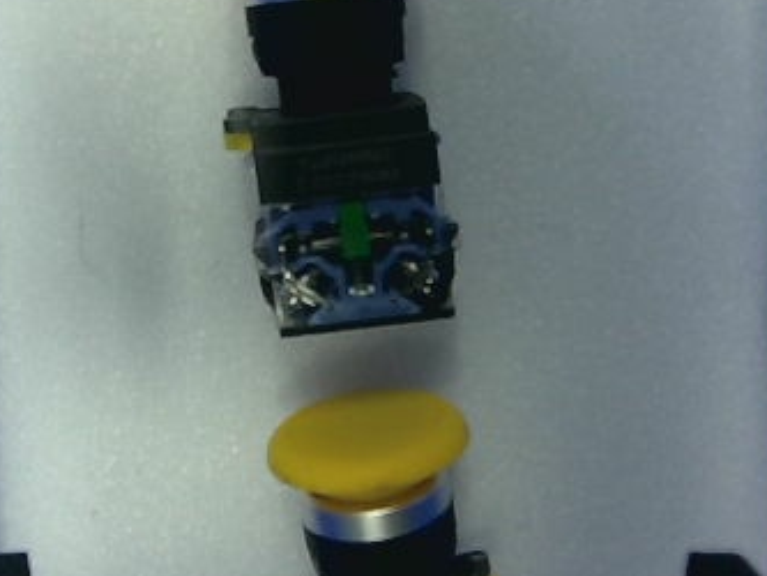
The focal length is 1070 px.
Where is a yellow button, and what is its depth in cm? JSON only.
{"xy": [358, 450], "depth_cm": 19.8}
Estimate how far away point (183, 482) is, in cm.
22.7
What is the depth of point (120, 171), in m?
0.219
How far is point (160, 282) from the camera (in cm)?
22.2
